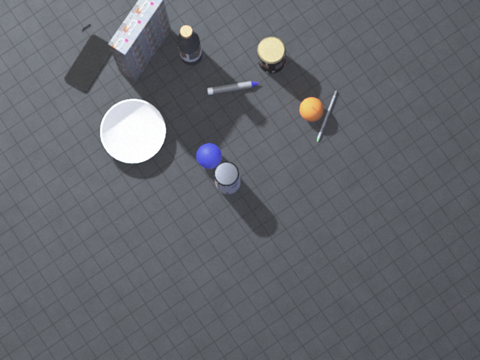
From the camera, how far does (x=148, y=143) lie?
4.125 m

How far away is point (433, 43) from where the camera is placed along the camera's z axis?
13.645 feet

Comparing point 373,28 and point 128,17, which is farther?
point 373,28

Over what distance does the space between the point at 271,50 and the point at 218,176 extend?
366mm

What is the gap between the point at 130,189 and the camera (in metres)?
4.109

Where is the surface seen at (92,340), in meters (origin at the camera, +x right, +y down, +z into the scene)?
(-0.386, 0.419, 4.037)

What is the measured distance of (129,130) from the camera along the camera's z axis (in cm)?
413.4

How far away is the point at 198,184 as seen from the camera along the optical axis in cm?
410.6

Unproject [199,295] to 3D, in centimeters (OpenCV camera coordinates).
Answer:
(-10.5, 30.5, 405.1)

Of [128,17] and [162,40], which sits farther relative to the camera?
[162,40]

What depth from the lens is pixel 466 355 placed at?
4.002m

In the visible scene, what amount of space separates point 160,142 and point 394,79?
651 mm

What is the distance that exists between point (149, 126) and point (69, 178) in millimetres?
255

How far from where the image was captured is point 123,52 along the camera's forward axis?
3897 millimetres

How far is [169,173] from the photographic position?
411.3cm

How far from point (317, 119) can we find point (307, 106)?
1.84 inches

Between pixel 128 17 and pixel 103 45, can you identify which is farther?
pixel 103 45
